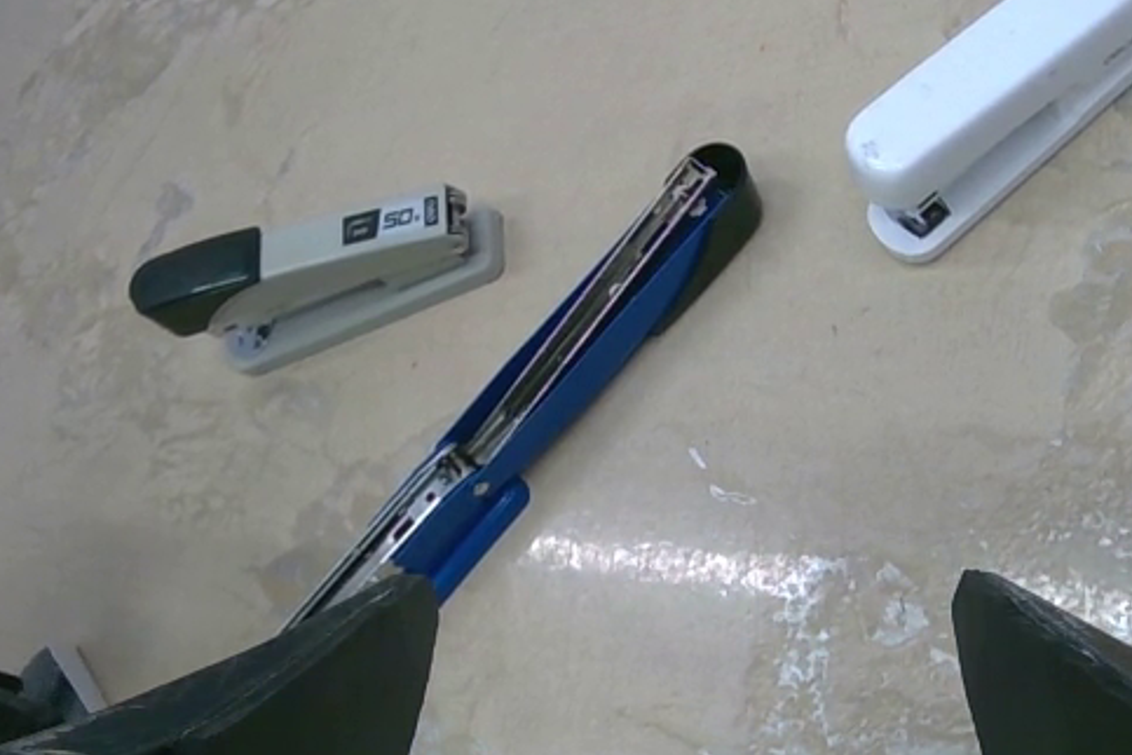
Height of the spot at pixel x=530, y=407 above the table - 1.0 inches
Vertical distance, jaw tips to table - 5.5 inches
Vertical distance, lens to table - 10.8 inches
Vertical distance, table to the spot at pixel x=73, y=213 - 0.0 inches
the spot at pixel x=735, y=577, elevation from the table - 0.0 inches
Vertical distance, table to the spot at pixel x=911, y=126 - 2.0 inches
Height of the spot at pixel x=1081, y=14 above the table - 1.6 inches
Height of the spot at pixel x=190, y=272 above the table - 2.3 inches
